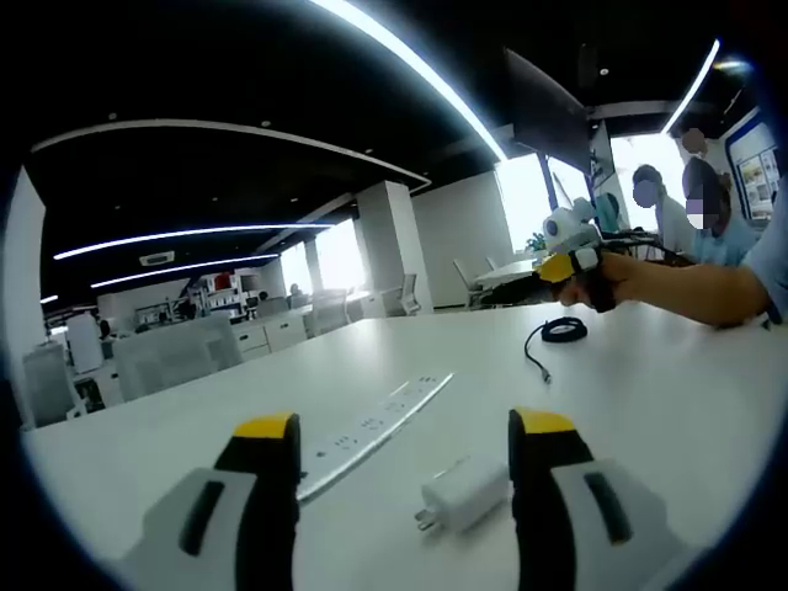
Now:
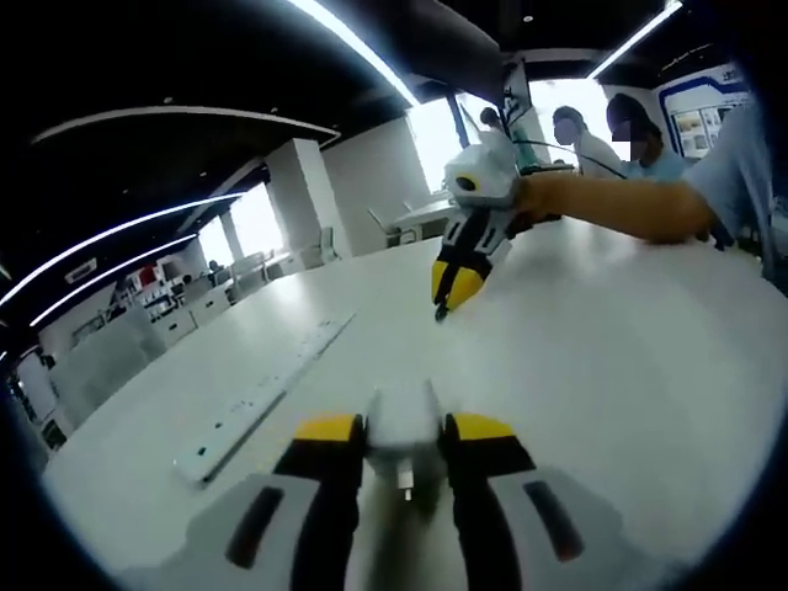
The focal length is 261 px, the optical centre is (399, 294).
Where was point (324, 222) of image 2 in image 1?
[408, 267]
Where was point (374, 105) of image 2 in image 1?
[465, 156]
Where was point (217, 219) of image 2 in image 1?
[301, 245]
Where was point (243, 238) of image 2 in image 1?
[324, 268]
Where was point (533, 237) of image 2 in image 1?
[614, 316]
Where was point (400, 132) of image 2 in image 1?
[488, 186]
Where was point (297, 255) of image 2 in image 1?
[378, 296]
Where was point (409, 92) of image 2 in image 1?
[498, 147]
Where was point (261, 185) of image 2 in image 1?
[349, 220]
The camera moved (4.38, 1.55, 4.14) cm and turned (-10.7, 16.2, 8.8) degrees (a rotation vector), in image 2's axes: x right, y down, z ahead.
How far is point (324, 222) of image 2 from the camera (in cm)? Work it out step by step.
Match in image 1: (408, 267)
Lens distortion: small
Without the rotation = (408, 267) rotated by (10.7, -16.2, -8.8) degrees = (323, 219)
Shift in y = 219 − 222 = -3 px, too small to triangulate
Depth ≈ 398.4 cm
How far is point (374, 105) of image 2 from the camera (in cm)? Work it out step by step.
Match in image 1: (465, 156)
Lens distortion: too large to triangulate
Depth ≈ 358.0 cm
